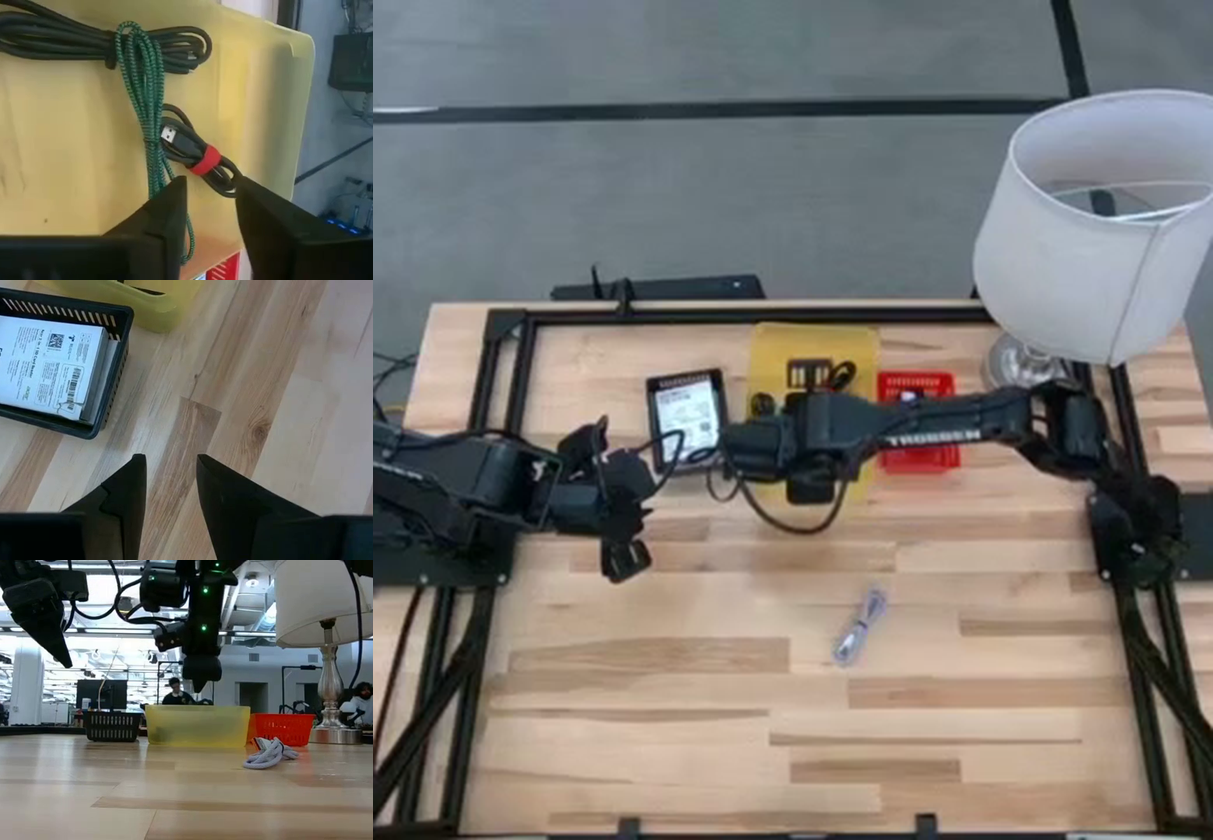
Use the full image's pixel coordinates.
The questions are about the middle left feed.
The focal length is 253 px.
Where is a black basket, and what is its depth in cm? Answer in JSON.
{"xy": [113, 372], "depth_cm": 20.4}
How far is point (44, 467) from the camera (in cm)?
24.4
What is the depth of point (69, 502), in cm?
23.3
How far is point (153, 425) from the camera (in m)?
0.238
